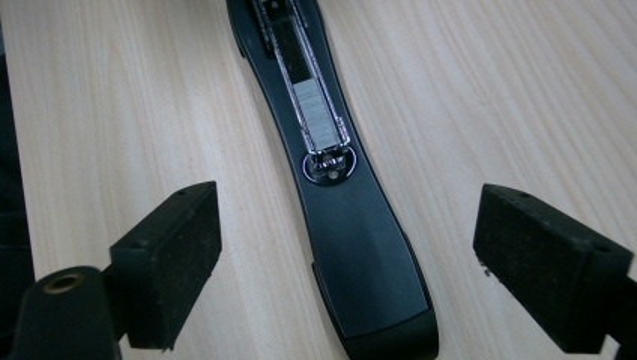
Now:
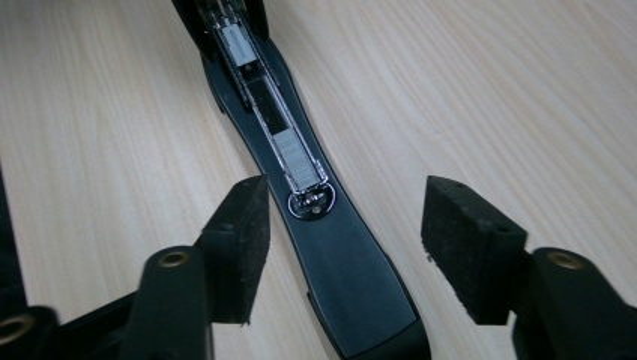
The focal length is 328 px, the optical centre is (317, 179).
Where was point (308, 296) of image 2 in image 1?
[313, 267]
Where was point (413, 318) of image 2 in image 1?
[425, 307]
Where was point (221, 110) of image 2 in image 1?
[241, 53]
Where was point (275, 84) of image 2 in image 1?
[302, 26]
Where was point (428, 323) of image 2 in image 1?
[440, 313]
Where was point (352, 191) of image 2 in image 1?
[375, 159]
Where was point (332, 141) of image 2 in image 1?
[361, 101]
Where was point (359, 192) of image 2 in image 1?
[383, 162]
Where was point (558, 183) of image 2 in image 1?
[618, 179]
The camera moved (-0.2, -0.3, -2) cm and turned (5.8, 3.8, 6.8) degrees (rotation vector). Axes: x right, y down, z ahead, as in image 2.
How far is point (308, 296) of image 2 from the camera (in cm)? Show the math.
In image 1: (313, 267)
Lens distortion: small
With the camera's turn undone = (313, 267) rotated by (-5.8, -3.8, -6.8) degrees = (304, 305)
Disparity in y = 305 - 296 = 9 px, too small to triangulate
Estimated depth ≈ 18.4 cm
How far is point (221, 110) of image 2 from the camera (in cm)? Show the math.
In image 1: (241, 53)
Lens distortion: small
With the camera's turn undone = (241, 53) rotated by (-5.8, -3.8, -6.8) degrees = (208, 99)
Disparity in x = 208 - 221 = -13 px
Pixels from centre = 208 - 317 = -109 px
Depth = (focal length · move right - pixels from centre · move ahead) / disparity = (328 · (-0.2) - (-109) · (-2)) / (-13) = (-65.6 - 218) / (-13) = -283.6 / (-13) = 21.8 cm
